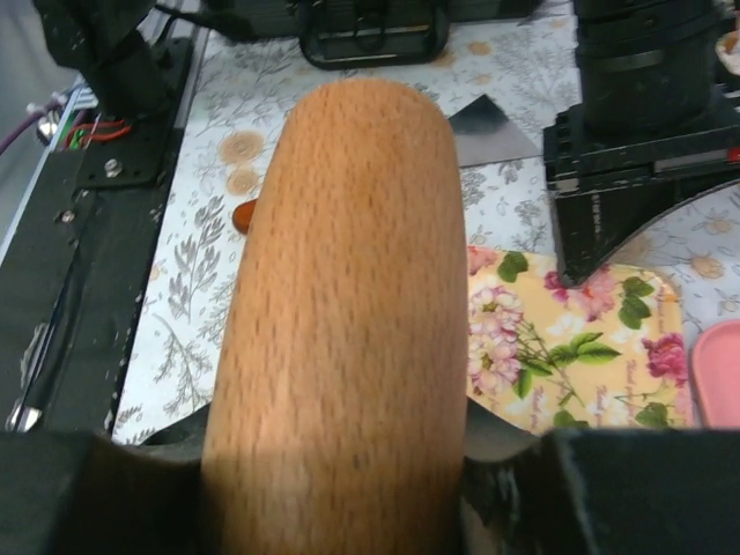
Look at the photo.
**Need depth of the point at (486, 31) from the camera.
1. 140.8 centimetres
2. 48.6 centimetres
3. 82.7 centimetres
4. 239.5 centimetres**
2.

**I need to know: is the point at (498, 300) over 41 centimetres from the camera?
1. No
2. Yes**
1.

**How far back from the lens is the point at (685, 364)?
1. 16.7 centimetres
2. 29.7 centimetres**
2.

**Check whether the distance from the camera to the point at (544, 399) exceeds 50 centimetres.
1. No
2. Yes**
1.

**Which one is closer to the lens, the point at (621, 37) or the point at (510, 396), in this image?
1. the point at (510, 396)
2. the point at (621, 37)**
2.

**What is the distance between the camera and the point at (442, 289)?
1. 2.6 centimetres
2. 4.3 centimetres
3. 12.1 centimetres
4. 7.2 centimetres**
4.

